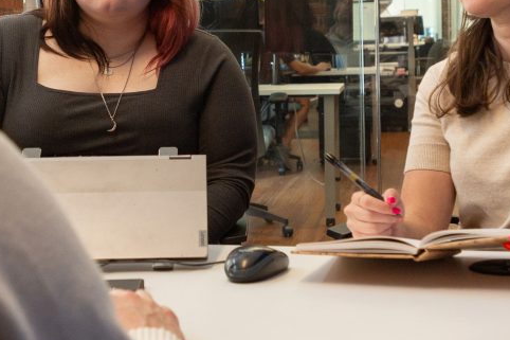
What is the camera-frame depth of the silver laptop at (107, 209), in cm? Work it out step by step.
Opposite edges: (27, 162), (206, 160)
True span parallel to the image plane ≈ 28.7 cm
Span in pixels = √((206 − 27)² + (162 − 160)²) = 179 px
Focal length ≈ 1020 px
Distance = focal length × true span ÷ span in pixels = 1020 × 28.7 ÷ 179 = 163.5 cm
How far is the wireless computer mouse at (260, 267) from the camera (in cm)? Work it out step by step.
Opposite edges: (223, 266), (289, 262)
True span parallel to the image plane ≈ 9.9 cm
Span in pixels = √((289 − 223)² + (266 − 262)²) = 66 px
Distance = focal length × true span ÷ span in pixels = 1020 × 9.9 ÷ 66 = 153.0 cm
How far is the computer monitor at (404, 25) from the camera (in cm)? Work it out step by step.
Opposite edges: (379, 30), (423, 26)
True span parallel to the image plane ≈ 30.5 cm
Span in pixels = √((423 − 379)² + (30 − 26)²) = 44 px
Distance = focal length × true span ÷ span in pixels = 1020 × 30.5 ÷ 44 = 707.0 cm
